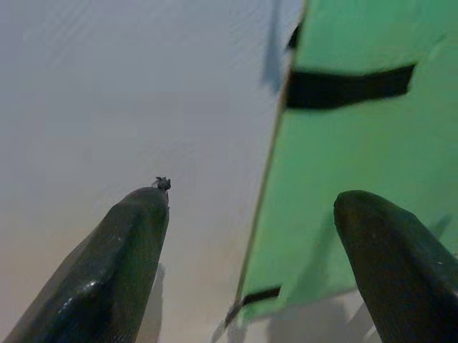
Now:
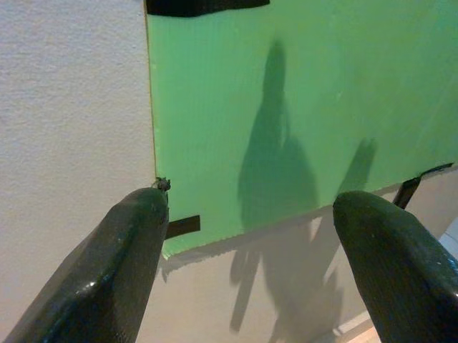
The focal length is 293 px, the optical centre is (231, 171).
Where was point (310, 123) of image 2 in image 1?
[410, 199]
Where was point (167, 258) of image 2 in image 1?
[241, 321]
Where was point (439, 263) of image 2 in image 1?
on the gripper
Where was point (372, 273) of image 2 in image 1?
on the gripper
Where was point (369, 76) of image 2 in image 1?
out of view
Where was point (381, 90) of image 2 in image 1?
out of view
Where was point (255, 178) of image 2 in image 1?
hidden
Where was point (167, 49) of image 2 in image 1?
[294, 140]
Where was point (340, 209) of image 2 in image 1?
on the gripper
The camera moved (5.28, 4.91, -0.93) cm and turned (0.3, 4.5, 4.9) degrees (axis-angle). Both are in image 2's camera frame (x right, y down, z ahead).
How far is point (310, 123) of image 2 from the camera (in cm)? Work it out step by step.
Same point in image 1: (410, 199)
Lens distortion: small
With the camera's turn undone = (410, 199) rotated by (-0.3, -4.5, -4.9) degrees = (382, 186)
Parallax in x = 382 - 310 = 72 px
Pixels from centre = 382 - 231 = 151 px
Depth = (focal length * move right - pixels from centre * move ahead) / parallax = (293 * 5.28 - 151 * (-0.93)) / 72 = (1547.04 - (-140.43)) / 72 = 1687.47 / 72 = 23.4 cm
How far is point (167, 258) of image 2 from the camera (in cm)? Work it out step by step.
Same point in image 1: (241, 321)
Lens distortion: small
With the camera's turn undone = (241, 321) rotated by (-0.3, -4.5, -4.9) degrees = (231, 322)
Parallax in x = 231 - 167 = 64 px
Pixels from centre = 231 - 231 = 0 px
Depth = (focal length * move right - pixels from centre * move ahead) / parallax = (293 * 5.28 - 0 * (-0.93)) / 64 = (1547.04 - 0) / 64 = 1547.04 / 64 = 24.2 cm
